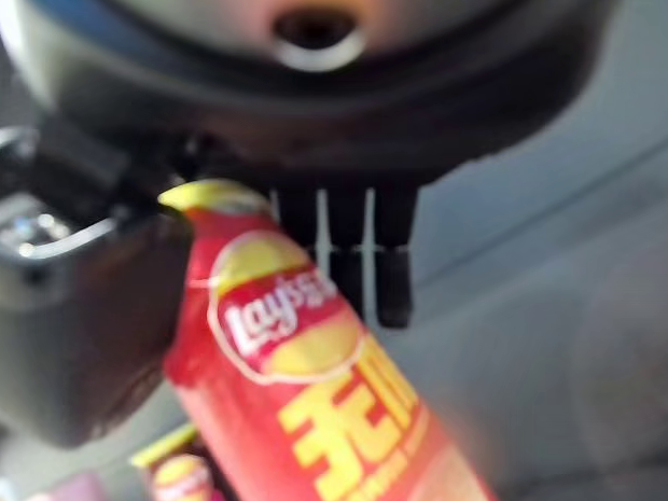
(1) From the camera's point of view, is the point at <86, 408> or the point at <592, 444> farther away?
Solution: Of the point at <592, 444> and the point at <86, 408>, the one farther from the camera is the point at <592, 444>.
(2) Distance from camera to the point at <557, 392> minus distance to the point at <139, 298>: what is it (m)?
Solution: Measured from the camera, the point at <557, 392> sits behind the point at <139, 298> by 0.205 m.
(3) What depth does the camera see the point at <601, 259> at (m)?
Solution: From the lens, the point at <601, 259> is about 0.257 m away.
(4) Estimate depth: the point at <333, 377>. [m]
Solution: Measured from the camera, the point at <333, 377> is 0.082 m away.
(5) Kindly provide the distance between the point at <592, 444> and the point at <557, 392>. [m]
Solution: The estimated distance from the point at <557, 392> to the point at <592, 444> is 0.047 m.
